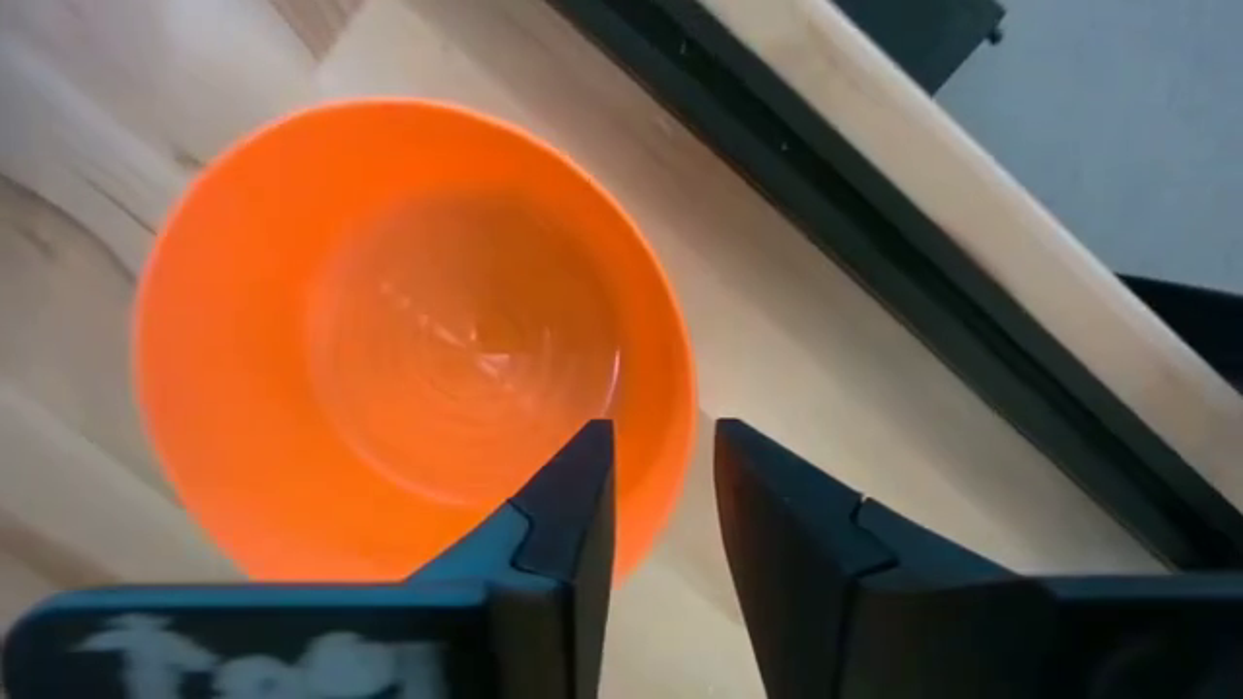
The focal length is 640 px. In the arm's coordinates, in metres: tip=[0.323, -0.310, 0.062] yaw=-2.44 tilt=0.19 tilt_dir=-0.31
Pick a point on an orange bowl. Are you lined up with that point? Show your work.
Orange bowl: pixel (408, 307)
Where the gripper would land: (680, 398)
Offset right in the image ≈ -0.074 m
Offset up in the image ≈ 0.016 m
Image right, in the arm's axes = (cos(yaw), sin(yaw)) = (cos(-2.44), sin(-2.44)) = (-0.764, -0.645)
Image up, in the arm's axes = (-sin(yaw), cos(yaw)) = (0.645, -0.764)
Move = offset right × image right + offset up × image up = -0.074 × (-0.764, -0.645) + 0.016 × (0.645, -0.764) = (0.067, 0.036) m
Target = tip + move = (0.323, -0.310) + (0.067, 0.036) = (0.390, -0.274) m
Distance to move = √(0.067² + 0.036²) = 0.076 m
Lined up (within 0.02 m)? 0.076 ≥ 0.02, so no
